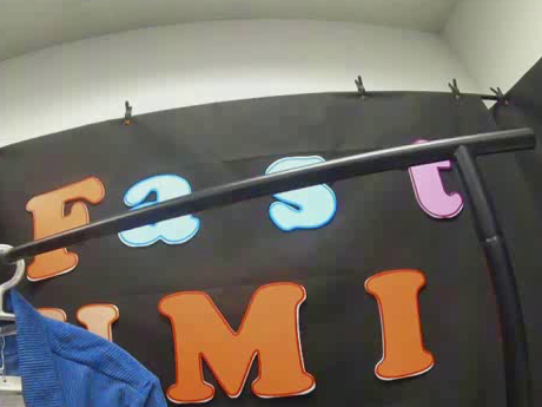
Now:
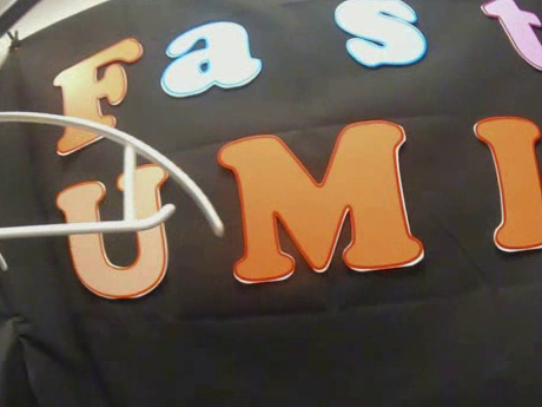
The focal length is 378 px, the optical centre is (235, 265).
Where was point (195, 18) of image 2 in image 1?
[150, 165]
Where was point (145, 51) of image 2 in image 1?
[106, 194]
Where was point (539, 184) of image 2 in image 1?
[418, 325]
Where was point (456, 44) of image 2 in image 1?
[363, 200]
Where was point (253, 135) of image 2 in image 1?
[187, 290]
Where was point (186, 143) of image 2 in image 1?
[134, 289]
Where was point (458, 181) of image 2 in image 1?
[347, 326]
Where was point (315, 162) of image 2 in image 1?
[233, 315]
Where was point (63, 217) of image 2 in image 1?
hidden
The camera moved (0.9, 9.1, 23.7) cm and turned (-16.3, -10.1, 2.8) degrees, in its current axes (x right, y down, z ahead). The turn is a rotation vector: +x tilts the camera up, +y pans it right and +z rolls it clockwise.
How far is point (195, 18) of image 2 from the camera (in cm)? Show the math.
In image 1: (150, 165)
Lens distortion: too large to triangulate
Depth by eye ≈ 78.4 cm
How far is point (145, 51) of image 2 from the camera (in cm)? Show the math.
In image 1: (106, 194)
Lens distortion: too large to triangulate
Depth by eye ≈ 81.0 cm
